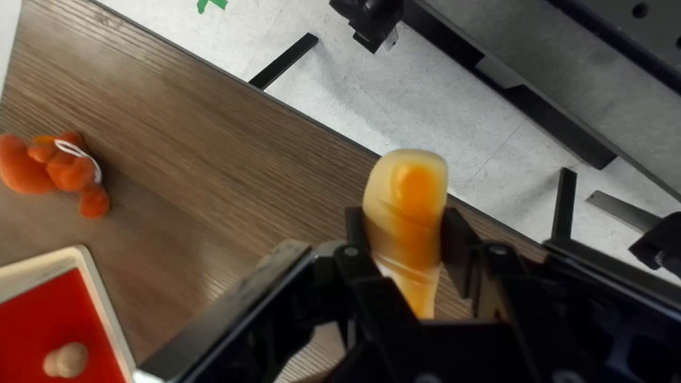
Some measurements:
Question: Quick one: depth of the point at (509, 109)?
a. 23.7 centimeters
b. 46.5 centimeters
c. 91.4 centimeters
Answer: c

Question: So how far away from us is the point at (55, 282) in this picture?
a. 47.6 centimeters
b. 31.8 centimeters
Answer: b

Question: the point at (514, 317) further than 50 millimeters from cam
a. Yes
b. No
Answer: a

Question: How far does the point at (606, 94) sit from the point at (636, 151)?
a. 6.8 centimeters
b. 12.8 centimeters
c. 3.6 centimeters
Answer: c

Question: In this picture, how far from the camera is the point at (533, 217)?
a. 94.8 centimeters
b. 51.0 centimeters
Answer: a

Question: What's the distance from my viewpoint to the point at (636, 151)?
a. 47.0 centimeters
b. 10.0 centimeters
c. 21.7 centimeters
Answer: c

